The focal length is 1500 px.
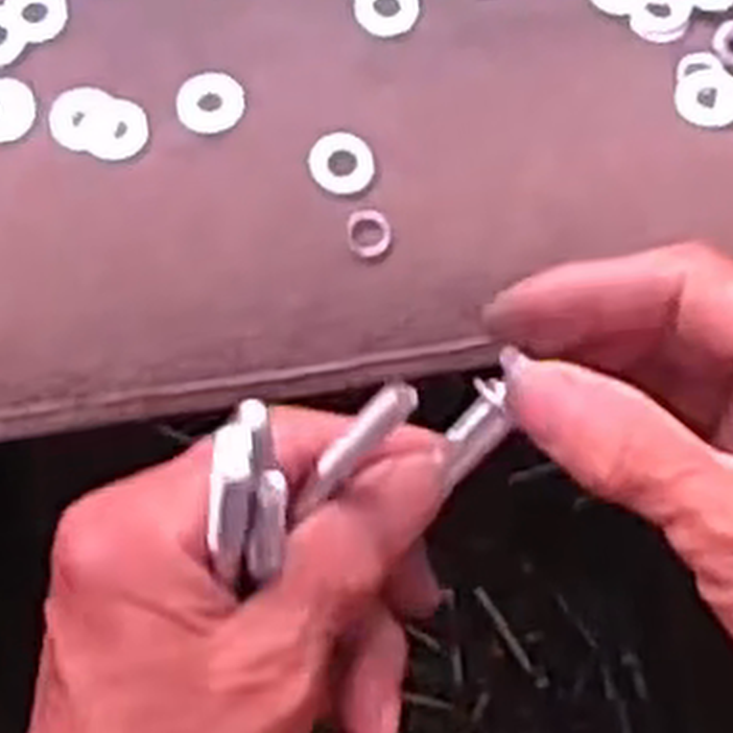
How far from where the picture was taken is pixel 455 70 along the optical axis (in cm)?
40.1

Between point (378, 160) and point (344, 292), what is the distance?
37 mm

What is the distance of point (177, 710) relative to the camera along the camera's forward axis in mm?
299

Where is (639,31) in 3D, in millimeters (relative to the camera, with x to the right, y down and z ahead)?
(75, -91, 404)

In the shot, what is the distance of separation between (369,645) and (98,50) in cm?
17.6

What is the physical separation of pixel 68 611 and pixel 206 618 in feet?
0.09

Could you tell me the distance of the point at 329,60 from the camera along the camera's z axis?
40.1 cm

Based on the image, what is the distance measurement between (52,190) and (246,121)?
0.05m

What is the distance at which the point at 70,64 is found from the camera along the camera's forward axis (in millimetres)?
400

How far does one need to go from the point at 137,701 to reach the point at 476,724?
1.301 ft

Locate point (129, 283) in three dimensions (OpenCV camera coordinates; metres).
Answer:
(-0.061, -0.022, 0.385)

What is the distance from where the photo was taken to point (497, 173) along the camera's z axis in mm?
392

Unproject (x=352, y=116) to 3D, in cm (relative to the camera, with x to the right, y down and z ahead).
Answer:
(-0.4, -6.7, 39.6)

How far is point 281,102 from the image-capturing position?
0.40m

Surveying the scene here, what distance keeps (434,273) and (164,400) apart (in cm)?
7.7

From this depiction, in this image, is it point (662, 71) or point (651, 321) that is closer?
point (651, 321)

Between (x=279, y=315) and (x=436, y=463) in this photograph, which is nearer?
(x=436, y=463)

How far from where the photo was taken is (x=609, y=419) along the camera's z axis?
316mm

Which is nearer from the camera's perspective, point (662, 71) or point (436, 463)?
point (436, 463)

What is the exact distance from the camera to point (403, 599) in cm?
34.8

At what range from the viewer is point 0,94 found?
0.40 meters
